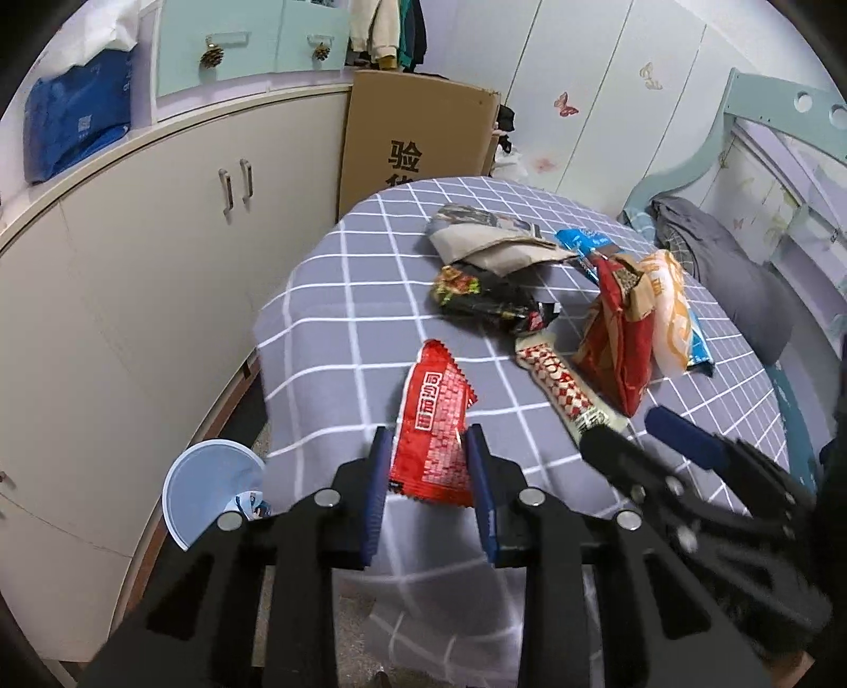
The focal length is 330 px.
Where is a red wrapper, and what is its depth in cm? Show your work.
Location: (438, 417)
Edges: (398, 421), (465, 424)
Span in the image = √((465 − 398)² + (424 − 421)²) = 67 px
Physical span ≈ 2.6 cm
Distance from the camera = focal length × physical span / span in the image = 330 × 2.6 / 67 = 12.8 cm
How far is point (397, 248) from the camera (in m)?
0.238
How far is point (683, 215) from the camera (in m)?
1.076
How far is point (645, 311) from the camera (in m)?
0.140
